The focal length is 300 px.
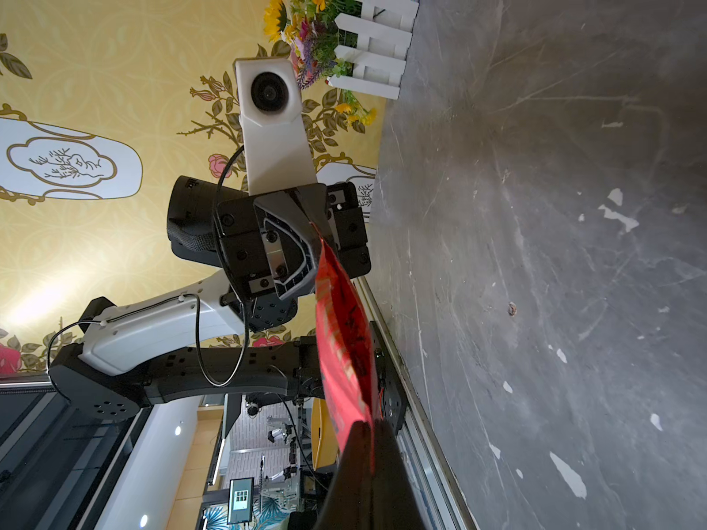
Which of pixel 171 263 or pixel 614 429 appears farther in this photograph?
pixel 171 263

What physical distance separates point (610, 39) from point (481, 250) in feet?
0.500

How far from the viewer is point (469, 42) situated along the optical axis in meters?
0.309

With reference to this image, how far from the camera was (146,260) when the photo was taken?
673mm

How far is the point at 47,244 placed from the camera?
630 millimetres

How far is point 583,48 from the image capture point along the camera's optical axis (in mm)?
183

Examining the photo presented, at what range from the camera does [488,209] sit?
26.3cm

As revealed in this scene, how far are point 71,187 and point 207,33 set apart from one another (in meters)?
0.379

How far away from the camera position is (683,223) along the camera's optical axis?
0.129 metres

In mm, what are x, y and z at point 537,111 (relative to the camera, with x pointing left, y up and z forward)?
(-136, 106, 215)

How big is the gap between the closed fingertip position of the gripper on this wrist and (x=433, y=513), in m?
0.311

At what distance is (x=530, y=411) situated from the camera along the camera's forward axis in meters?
0.205

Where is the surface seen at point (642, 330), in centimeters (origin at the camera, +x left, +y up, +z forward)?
(-14.4, -3.0, 14.2)

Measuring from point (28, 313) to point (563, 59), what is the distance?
0.996 m

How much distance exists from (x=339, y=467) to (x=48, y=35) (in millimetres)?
782

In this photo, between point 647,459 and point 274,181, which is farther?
point 274,181

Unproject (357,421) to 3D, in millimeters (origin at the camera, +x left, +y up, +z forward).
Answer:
(-1, -44, 90)

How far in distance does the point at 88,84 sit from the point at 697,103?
0.787 m

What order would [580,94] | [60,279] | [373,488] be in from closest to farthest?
[373,488], [580,94], [60,279]

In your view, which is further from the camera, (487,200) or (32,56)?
(32,56)

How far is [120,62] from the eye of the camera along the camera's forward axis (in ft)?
1.791

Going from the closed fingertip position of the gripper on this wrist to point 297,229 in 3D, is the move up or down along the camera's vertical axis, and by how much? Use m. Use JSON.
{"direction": "up", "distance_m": 0.070}

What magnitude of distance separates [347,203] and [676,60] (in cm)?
19.5

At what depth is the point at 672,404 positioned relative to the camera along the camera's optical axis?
0.424ft

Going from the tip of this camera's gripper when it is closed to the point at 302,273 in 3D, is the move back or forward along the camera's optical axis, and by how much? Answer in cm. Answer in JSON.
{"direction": "forward", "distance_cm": 9.3}

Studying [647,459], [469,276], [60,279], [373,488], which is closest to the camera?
[373,488]

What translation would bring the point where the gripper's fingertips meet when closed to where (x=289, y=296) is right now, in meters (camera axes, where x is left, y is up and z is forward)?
(0.047, 0.031, 0.108)
